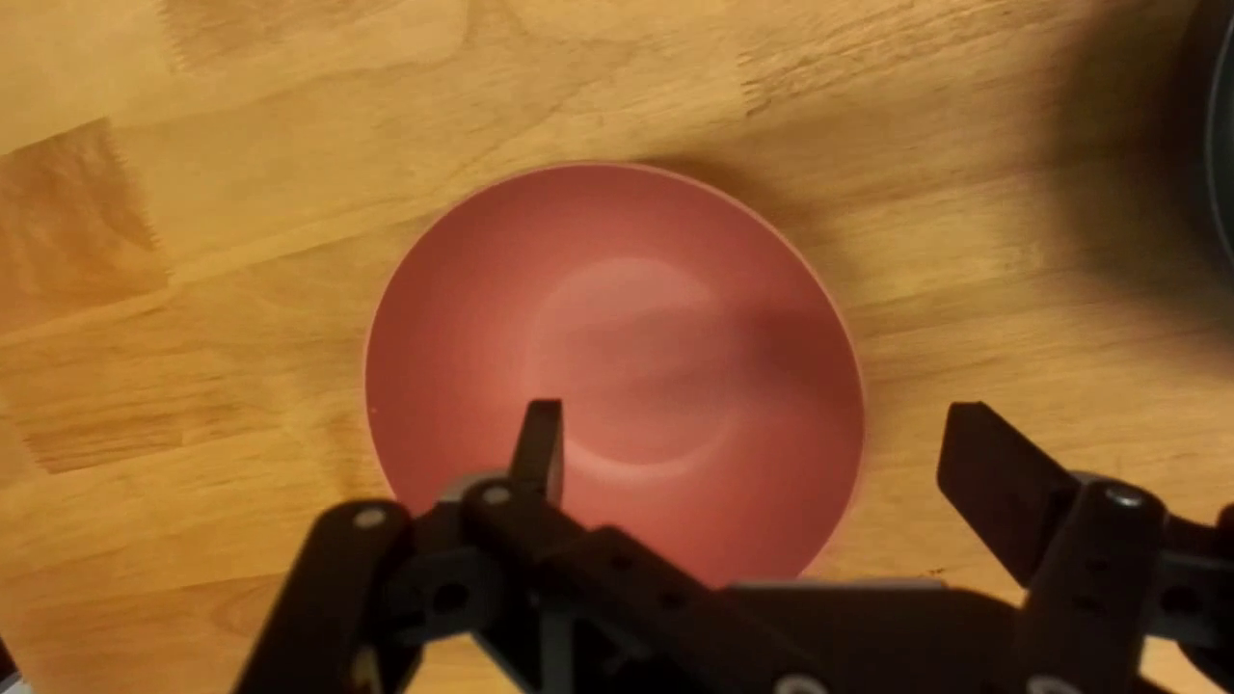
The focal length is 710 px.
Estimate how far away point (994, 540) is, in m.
0.139
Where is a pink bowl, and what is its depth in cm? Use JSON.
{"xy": [598, 290], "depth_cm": 29.4}
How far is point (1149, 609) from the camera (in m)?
0.084
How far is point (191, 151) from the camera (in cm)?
30.9
